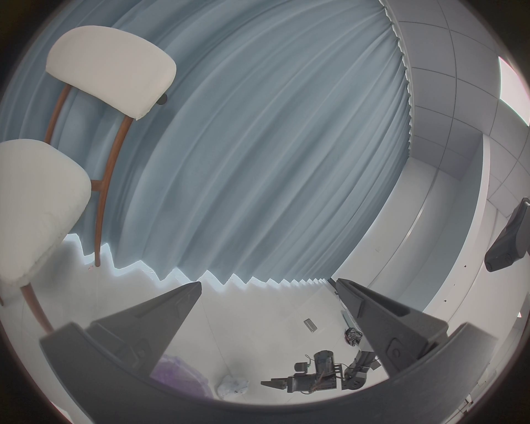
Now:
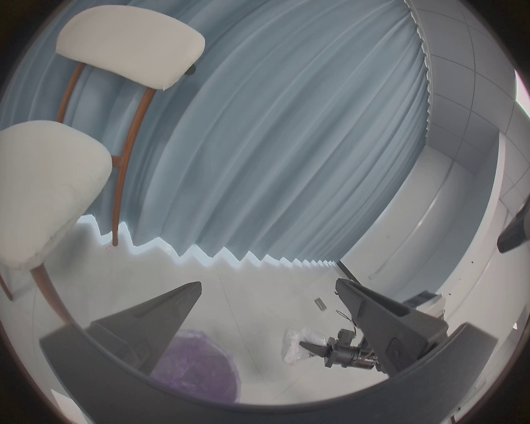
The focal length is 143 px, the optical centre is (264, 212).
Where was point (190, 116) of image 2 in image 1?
[166, 142]
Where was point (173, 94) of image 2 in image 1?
[153, 119]
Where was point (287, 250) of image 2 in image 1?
[273, 271]
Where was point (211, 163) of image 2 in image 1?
[188, 188]
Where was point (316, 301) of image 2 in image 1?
[306, 321]
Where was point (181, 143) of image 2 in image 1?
[159, 169]
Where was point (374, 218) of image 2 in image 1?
[362, 233]
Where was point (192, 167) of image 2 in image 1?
[171, 191]
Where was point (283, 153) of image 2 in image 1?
[261, 176]
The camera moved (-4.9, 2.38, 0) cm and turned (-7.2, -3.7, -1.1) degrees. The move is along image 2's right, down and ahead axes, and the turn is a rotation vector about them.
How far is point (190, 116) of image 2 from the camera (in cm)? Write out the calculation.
Same point in image 1: (166, 142)
Lens distortion: too large to triangulate
Depth ≈ 33.5 cm
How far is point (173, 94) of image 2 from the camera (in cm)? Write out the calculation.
Same point in image 1: (153, 119)
Lens distortion: too large to triangulate
Depth ≈ 31.0 cm
